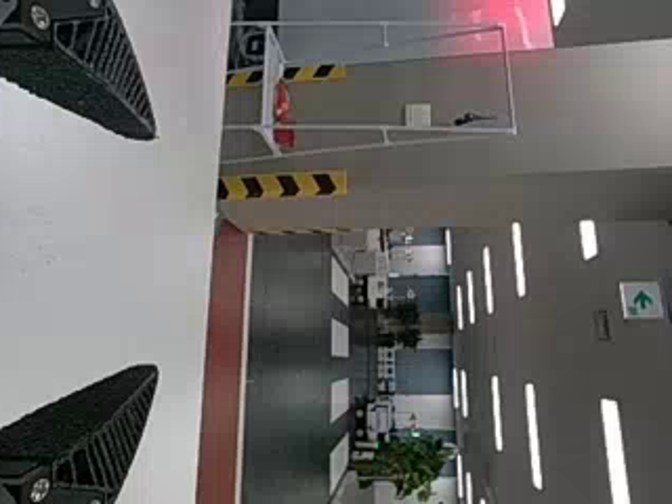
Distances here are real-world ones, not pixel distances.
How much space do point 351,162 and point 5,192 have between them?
6.709 feet

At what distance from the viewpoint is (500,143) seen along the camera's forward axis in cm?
219.0

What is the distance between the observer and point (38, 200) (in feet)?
1.117

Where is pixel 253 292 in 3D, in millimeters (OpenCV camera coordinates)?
(-601, 296, 3311)

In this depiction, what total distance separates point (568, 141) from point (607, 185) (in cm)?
34.7

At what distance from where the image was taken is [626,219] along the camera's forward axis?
8.892 ft

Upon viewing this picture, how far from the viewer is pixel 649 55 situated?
2179 millimetres

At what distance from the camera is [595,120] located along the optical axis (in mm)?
2143

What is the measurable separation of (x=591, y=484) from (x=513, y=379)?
3049mm

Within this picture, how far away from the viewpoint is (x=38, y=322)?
1.107 feet

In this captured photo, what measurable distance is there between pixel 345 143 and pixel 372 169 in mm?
199

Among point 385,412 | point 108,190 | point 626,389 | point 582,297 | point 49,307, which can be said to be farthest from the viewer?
point 385,412

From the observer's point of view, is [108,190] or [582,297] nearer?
[108,190]

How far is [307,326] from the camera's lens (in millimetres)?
5164

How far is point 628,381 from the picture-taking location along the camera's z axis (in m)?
3.321

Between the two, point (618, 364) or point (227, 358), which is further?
point (618, 364)

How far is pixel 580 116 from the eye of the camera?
7.080 feet

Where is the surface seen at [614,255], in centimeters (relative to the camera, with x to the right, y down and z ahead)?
(218.2, 2.4, 355.0)

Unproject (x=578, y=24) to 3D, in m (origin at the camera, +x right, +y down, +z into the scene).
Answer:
(2.273, -2.139, 4.224)

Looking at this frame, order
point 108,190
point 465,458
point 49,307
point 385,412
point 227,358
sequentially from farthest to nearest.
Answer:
point 465,458 > point 385,412 > point 227,358 > point 108,190 > point 49,307

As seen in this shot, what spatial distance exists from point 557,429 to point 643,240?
2.802 metres

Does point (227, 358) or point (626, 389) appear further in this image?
point (626, 389)

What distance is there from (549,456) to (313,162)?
484.4cm
